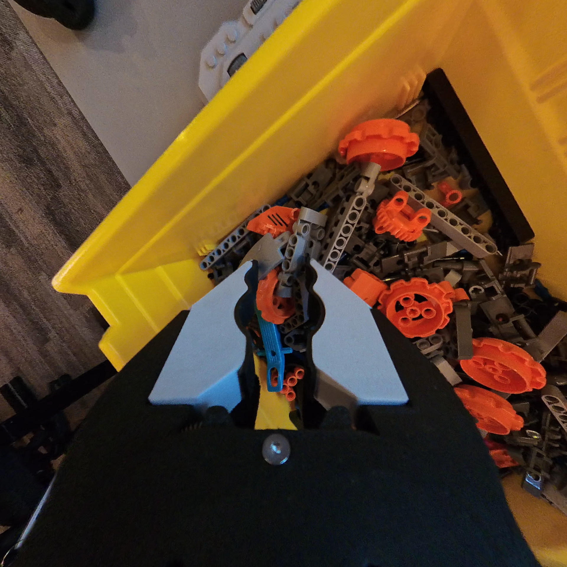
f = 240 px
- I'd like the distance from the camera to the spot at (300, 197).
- approx. 0.155 meters
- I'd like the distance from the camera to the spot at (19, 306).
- approx. 1.389 meters
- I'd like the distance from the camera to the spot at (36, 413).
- approx. 0.852 meters
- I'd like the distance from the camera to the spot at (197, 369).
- approx. 0.071 meters
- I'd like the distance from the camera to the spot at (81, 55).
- approx. 0.182 meters
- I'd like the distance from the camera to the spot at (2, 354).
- approx. 1.562 meters
